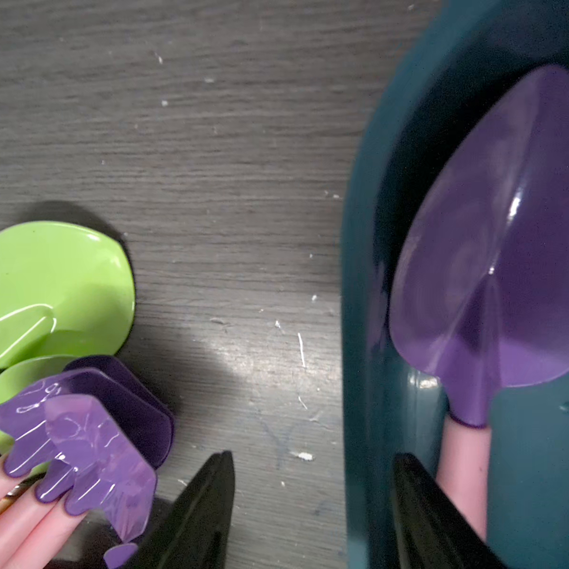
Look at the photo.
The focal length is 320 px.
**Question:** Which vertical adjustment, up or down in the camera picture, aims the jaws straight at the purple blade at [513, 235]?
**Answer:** up

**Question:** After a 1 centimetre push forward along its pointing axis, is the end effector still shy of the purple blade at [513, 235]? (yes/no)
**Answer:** yes

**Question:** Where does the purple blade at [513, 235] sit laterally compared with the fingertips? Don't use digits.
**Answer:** right: six centimetres

